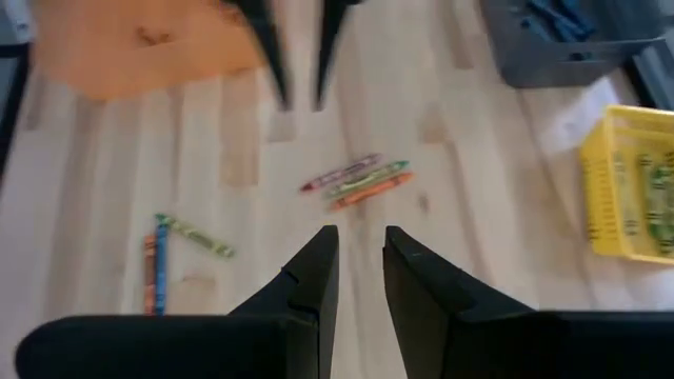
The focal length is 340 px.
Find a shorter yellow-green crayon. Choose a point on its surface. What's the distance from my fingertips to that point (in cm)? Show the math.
Where the fingertips would meet: at (367, 246), depth ~ 10.9 cm
Shorter yellow-green crayon: at (216, 246), depth ~ 33.7 cm
Forward = object depth - fingertip depth = 33.7 - 10.9 = 22.8 cm
Right of the fingertips ~ -12.7 cm
Down from the fingertips ~ 4.0 cm
Distance = sqrt(forward**2 + right**2 + down**2) = sqrt(22.8**2 + (-12.7)**2 + 4.0**2) = 26.4 cm
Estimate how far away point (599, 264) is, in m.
0.337
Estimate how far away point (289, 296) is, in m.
0.064
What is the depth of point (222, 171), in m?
0.370
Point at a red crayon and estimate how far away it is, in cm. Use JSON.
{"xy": [369, 161], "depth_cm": 37.4}
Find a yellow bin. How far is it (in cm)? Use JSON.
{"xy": [633, 132], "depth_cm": 35.7}
